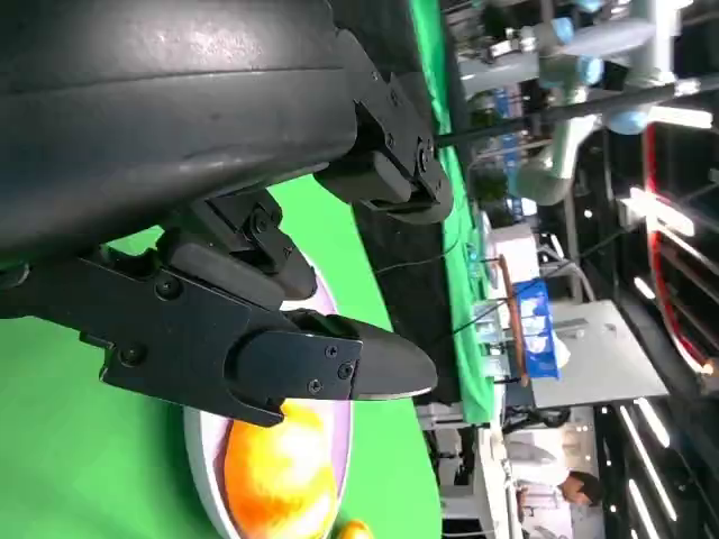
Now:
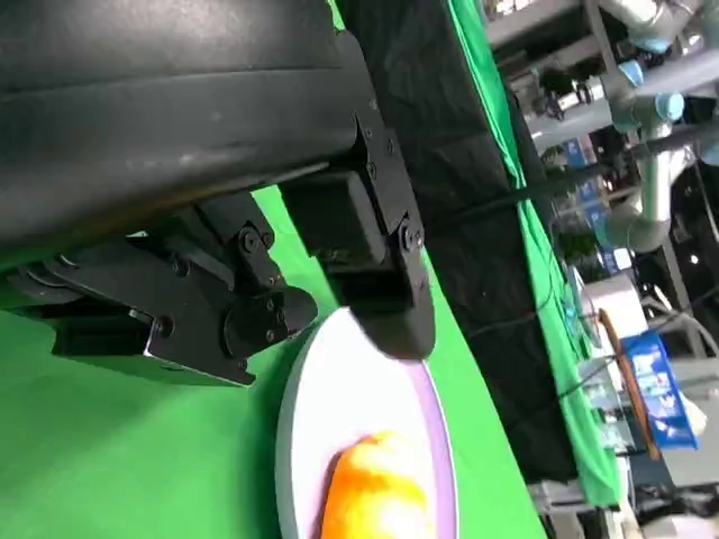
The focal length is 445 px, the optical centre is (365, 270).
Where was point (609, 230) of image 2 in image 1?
[519, 182]
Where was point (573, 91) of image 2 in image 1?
[506, 39]
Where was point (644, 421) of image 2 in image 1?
[521, 355]
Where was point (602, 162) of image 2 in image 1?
[522, 118]
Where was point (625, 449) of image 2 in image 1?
[502, 378]
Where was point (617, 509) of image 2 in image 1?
[488, 426]
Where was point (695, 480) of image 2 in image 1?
[554, 403]
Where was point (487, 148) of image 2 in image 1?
[416, 89]
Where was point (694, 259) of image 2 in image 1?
[588, 214]
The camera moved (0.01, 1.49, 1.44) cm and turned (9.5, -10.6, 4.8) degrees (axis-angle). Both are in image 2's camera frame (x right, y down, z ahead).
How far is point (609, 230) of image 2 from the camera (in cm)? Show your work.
Same point in image 1: (519, 182)
Lens distortion: small
Without the rotation = (519, 182) rotated by (-9.5, 10.6, -4.8) degrees = (608, 236)
Parallax in y = 236 - 230 = 6 px, too small to triangulate
Depth by eye ≈ 152.2 cm
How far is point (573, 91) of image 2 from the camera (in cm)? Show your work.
Same point in image 1: (506, 39)
Lens distortion: small
Without the rotation = (506, 39) rotated by (-9.5, 10.6, -4.8) degrees = (571, 99)
Parallax in y = 99 - 91 = 8 px, too small to triangulate
Depth by eye ≈ 132.2 cm
